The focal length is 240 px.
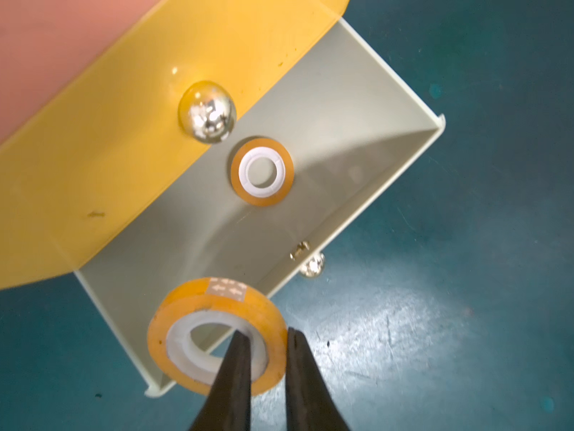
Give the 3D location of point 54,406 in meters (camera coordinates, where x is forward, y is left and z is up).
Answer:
(0.206, 0.210, -0.162)

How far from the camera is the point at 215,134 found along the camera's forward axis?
0.300ft

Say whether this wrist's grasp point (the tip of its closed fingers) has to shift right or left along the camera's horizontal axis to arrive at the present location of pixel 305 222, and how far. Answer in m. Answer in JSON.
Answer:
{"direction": "right", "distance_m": 0.023}

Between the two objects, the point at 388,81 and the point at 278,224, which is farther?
the point at 278,224

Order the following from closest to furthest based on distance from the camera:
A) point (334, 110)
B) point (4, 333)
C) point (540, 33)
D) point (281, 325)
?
1. point (281, 325)
2. point (334, 110)
3. point (4, 333)
4. point (540, 33)

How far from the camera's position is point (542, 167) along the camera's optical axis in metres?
0.24

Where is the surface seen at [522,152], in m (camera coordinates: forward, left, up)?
(0.242, -0.221, 0.056)

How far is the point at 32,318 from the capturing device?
0.688 feet

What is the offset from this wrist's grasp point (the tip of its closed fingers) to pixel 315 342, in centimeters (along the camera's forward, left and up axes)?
(12.6, -3.2, -5.8)

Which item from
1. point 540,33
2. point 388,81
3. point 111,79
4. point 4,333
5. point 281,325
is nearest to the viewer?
point 111,79

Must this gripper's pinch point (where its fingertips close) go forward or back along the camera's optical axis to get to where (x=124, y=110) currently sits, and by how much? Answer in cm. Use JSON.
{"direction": "back", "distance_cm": 2.4}

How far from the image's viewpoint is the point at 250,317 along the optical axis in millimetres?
80

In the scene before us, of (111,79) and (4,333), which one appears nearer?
(111,79)

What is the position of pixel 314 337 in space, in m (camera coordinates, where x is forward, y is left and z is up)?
(0.222, -0.024, -0.102)

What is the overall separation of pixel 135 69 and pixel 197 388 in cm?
11.5

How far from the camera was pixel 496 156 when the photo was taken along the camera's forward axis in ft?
0.79

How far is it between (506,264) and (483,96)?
0.15 metres

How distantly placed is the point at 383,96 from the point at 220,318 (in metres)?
0.14

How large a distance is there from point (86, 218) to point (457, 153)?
0.947 ft

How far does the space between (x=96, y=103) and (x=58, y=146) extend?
16 millimetres

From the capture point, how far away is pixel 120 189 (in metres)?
0.10

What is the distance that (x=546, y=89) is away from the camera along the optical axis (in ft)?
0.81

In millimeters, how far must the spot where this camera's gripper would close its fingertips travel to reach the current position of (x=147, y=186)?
88

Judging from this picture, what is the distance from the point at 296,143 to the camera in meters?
0.21

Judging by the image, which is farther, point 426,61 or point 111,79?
point 426,61

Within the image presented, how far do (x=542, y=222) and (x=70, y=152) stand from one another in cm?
34.6

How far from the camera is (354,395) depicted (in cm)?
22.1
